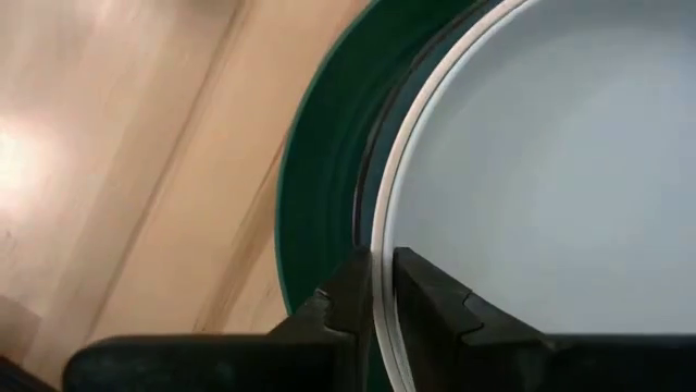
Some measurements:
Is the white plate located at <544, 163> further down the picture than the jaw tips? no
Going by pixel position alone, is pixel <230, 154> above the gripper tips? yes
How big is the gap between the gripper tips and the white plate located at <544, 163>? approximately 0.072 metres
